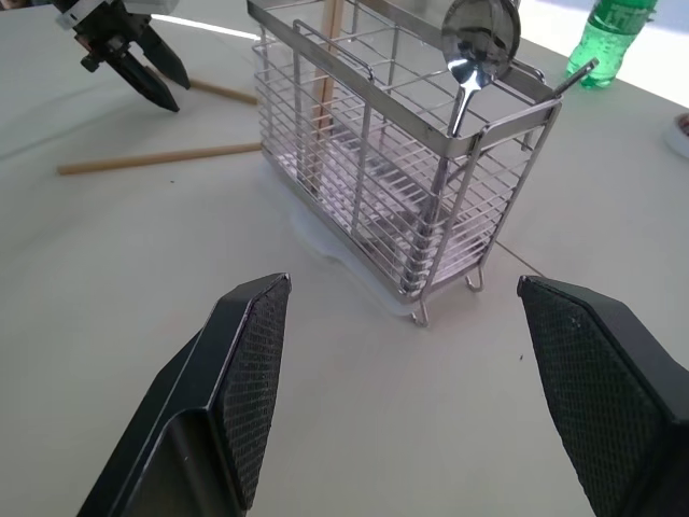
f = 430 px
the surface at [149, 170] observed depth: 37.1 centimetres
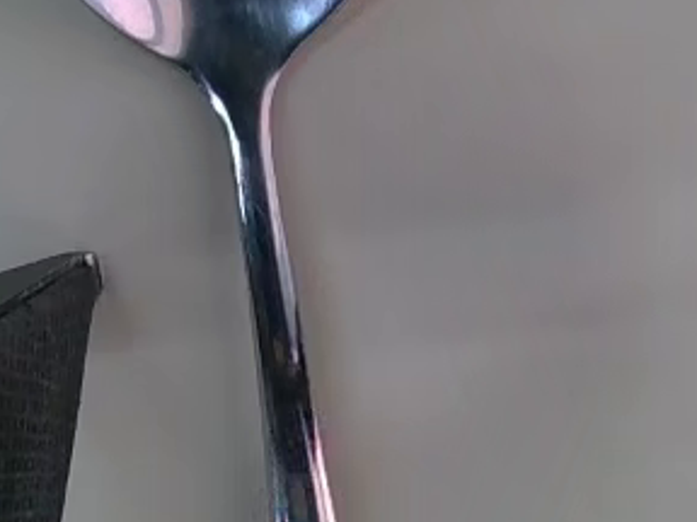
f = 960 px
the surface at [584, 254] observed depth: 11.6 centimetres
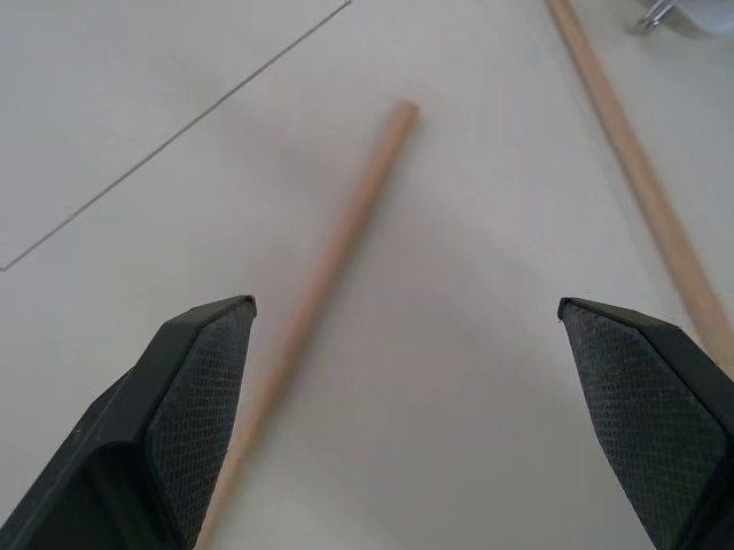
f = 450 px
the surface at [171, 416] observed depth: 6.3 centimetres
